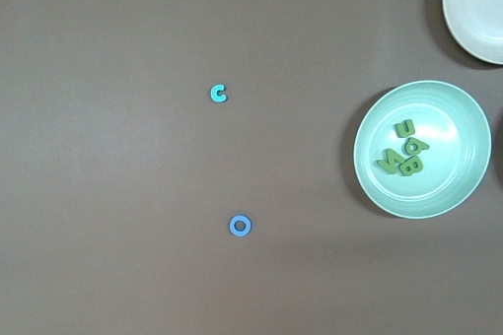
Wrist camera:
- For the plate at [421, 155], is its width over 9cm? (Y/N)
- Y.
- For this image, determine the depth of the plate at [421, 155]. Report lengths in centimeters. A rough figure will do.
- About 57cm.
